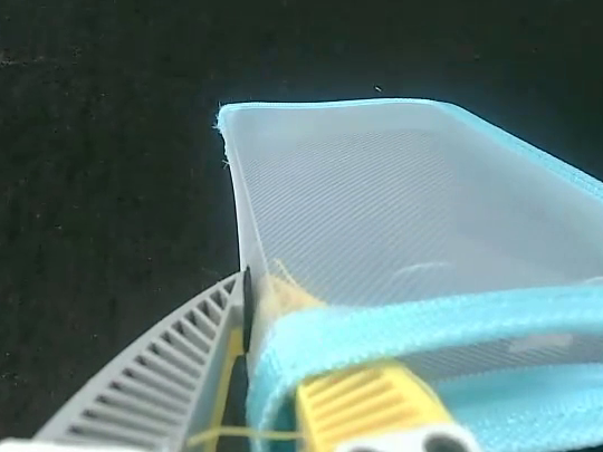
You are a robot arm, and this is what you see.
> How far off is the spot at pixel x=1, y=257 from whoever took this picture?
Roughly 25.7 centimetres.
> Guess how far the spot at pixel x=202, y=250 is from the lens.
Roughly 26.8 centimetres.
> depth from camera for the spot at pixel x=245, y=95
Roughly 30.2 centimetres.
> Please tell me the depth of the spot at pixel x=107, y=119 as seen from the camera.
Roughly 29.2 centimetres.
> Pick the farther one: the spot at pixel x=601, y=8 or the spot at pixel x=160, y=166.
The spot at pixel x=601, y=8.
